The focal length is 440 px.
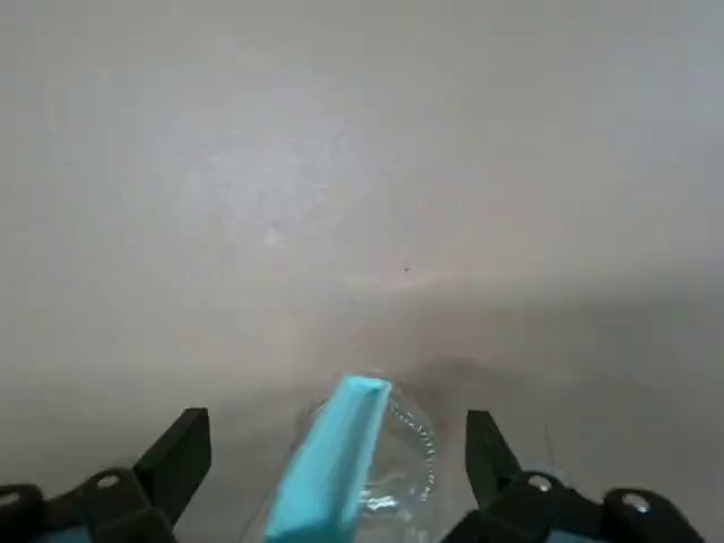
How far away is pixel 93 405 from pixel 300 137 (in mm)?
209

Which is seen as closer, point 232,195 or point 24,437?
point 232,195

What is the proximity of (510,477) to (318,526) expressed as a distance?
2.42 inches

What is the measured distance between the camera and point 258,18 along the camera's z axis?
24.0cm

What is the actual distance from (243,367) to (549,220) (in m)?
0.19

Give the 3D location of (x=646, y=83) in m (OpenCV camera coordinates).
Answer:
(0.140, -0.097, 0.216)

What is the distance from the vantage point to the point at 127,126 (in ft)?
0.84

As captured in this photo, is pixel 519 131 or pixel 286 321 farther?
pixel 286 321

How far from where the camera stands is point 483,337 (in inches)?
9.29

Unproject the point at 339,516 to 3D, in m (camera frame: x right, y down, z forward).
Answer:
(-0.007, 0.075, 0.136)

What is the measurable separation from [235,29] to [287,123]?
6.0 centimetres

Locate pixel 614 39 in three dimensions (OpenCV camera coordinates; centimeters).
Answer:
(12.5, -11.9, 21.7)

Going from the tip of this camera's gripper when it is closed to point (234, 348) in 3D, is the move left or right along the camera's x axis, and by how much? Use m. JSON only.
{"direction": "left", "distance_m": 0.067}

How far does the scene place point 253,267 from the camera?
9.87 inches

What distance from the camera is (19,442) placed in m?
0.28

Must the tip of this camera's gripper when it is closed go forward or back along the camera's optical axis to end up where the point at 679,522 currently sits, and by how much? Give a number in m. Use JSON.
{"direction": "back", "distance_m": 0.071}

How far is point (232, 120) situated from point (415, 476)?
226 mm

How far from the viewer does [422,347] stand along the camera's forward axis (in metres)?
0.24

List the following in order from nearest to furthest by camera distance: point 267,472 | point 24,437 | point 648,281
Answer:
point 648,281, point 267,472, point 24,437

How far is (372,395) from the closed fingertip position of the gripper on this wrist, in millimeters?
45

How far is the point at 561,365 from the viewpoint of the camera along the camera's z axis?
232 millimetres

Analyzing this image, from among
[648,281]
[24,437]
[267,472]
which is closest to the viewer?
[648,281]

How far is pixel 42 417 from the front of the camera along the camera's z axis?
10.92 inches

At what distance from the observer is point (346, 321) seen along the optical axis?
0.25 m

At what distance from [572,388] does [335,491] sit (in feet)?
0.50

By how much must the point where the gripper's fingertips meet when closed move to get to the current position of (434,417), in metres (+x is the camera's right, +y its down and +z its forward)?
(0.048, 0.027, 0.087)

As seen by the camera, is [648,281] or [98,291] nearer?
[648,281]
